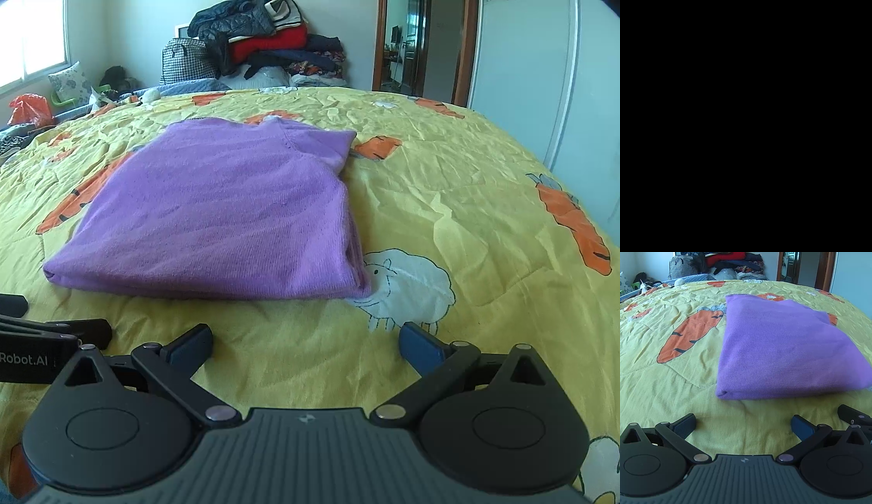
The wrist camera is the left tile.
Seen from the camera, point column 342, row 247 lies at a depth of 5.9in.
The z-distance from the camera to the doorway located at column 410, row 46 is 122.6in.
The depth at the white sheep located at column 407, row 287 is 6.6in.
Point column 336, row 14 lies at roughly 67.3in from the camera.
